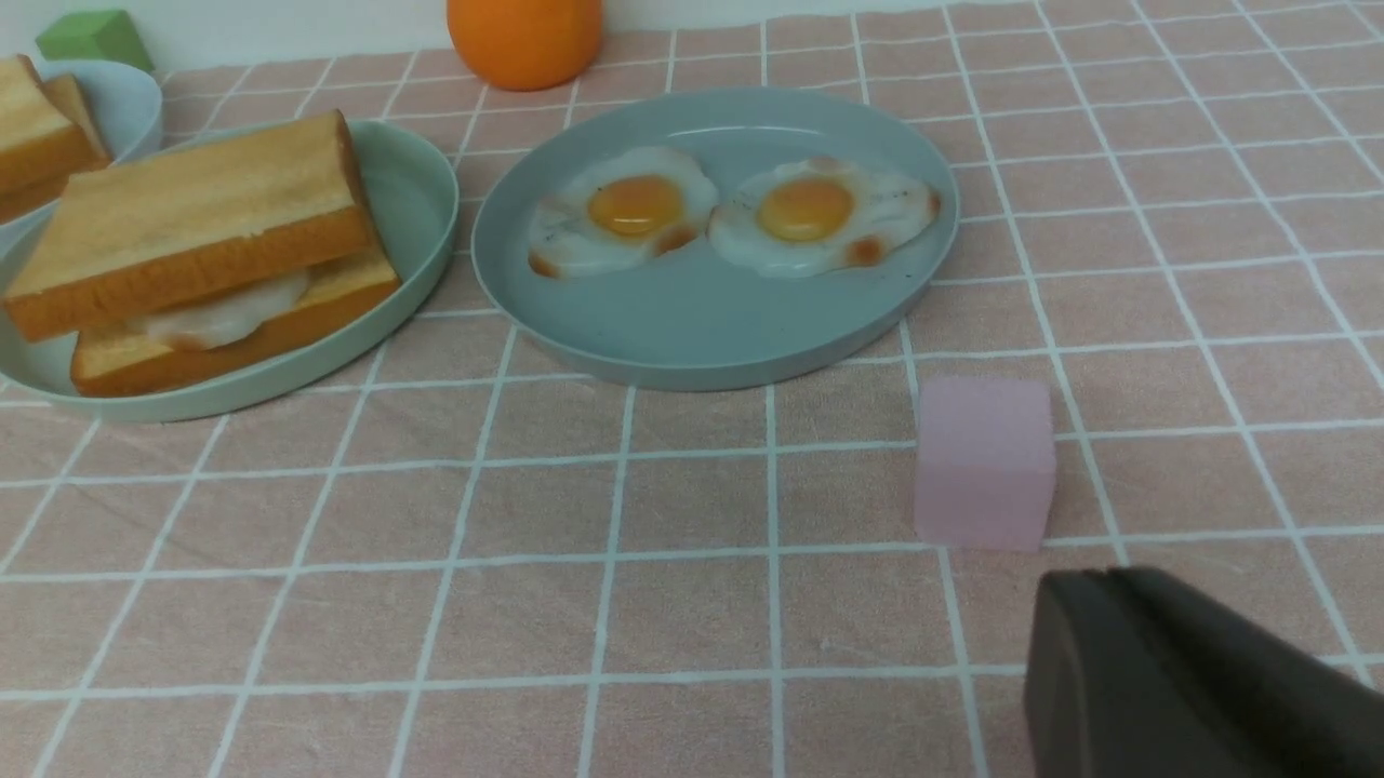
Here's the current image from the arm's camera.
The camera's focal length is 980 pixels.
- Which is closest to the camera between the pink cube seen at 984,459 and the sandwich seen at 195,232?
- the pink cube
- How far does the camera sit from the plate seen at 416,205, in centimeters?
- 42.2 centimeters
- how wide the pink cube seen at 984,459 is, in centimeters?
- 3.4 centimeters
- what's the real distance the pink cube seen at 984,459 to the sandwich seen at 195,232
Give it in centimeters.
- 27.8 centimeters
